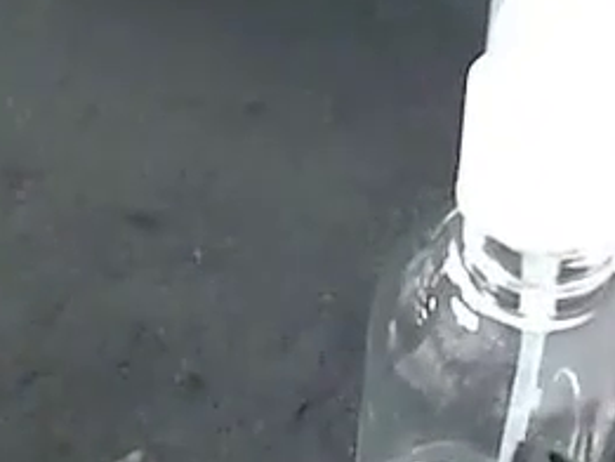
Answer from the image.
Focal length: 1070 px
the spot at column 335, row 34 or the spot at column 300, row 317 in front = the spot at column 300, row 317
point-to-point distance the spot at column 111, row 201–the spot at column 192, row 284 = 1.4 inches
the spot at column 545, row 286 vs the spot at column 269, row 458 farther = the spot at column 269, row 458
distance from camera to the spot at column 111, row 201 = 11.1 inches
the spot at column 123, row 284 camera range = 10.4 inches
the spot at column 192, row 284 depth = 10.5 inches
